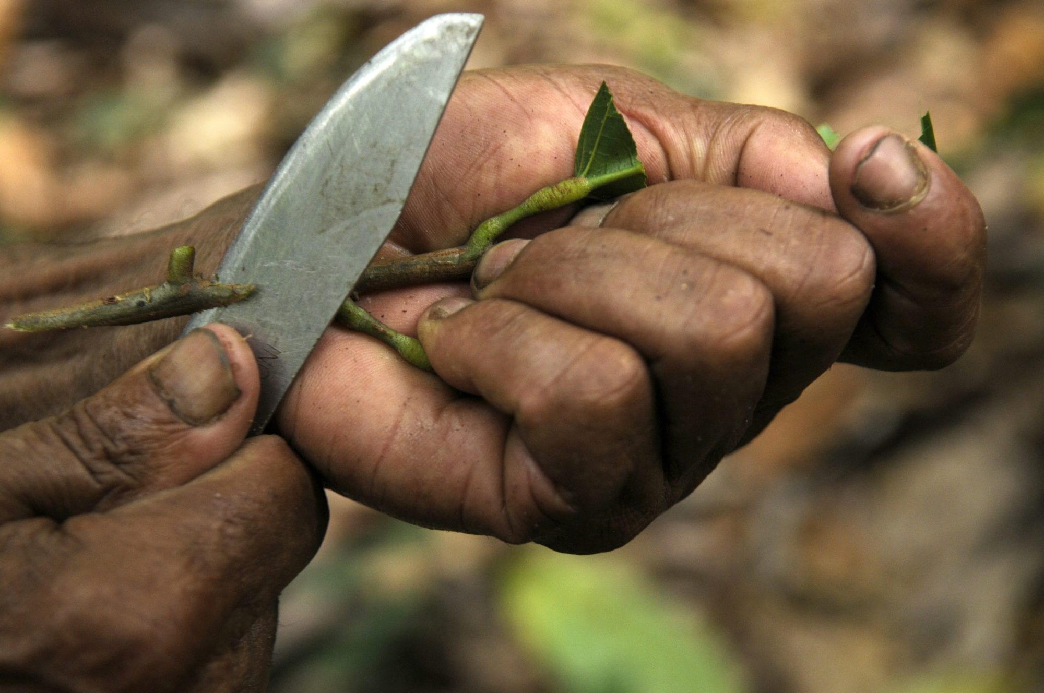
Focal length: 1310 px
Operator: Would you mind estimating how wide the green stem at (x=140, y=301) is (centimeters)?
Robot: 0.5 centimeters.
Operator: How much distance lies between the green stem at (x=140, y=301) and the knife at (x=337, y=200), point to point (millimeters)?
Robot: 38 millimeters.
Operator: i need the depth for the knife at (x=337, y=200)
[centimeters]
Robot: 21.4 centimeters.
